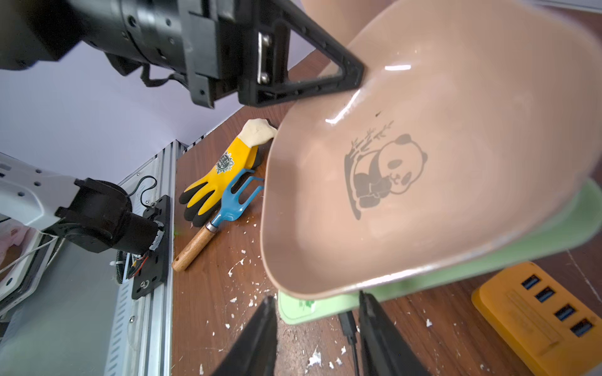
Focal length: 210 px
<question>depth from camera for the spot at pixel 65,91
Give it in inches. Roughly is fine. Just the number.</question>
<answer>19</answer>
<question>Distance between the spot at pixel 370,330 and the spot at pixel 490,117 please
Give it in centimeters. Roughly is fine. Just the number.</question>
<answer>11</answer>
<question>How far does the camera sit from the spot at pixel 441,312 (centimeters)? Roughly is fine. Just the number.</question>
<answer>19</answer>
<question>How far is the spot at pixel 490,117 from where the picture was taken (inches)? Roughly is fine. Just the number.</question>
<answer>4</answer>
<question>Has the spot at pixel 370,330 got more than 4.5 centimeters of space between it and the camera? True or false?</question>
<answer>True</answer>
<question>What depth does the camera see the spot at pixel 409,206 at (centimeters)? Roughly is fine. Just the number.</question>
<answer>12</answer>
